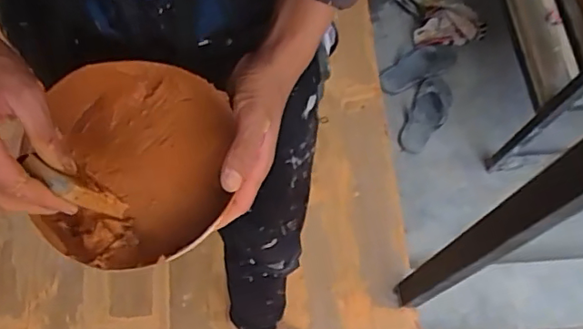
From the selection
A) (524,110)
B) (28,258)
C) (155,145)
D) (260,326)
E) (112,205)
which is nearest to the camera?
(112,205)

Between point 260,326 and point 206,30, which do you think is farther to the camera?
point 260,326

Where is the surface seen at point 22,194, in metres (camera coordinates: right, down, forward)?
(-0.178, 0.019, 0.350)

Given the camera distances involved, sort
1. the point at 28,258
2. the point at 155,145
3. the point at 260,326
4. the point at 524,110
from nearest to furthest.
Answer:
the point at 155,145 < the point at 260,326 < the point at 28,258 < the point at 524,110

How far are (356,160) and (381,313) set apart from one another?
395 millimetres

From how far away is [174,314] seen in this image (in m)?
1.251

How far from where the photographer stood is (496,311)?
140.7 cm

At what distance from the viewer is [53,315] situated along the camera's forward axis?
3.966 ft

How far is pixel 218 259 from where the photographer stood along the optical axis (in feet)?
4.246

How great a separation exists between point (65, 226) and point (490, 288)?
1.207 m

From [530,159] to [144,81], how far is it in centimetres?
134.7

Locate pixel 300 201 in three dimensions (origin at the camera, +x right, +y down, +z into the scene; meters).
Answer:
(0.012, 0.055, 0.815)

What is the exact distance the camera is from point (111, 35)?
506 mm

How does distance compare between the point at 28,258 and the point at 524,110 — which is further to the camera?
the point at 524,110

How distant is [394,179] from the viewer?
1.497 m

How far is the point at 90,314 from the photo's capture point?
1218 mm

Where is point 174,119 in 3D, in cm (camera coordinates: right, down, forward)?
(-10.4, -3.9, 48.8)

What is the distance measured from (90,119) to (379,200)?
103.9 cm

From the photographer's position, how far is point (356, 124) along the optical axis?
152.7 cm

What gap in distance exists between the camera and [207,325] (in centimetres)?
124.6

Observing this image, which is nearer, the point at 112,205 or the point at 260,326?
the point at 112,205

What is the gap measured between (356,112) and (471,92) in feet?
1.445

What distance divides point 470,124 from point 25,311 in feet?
4.349
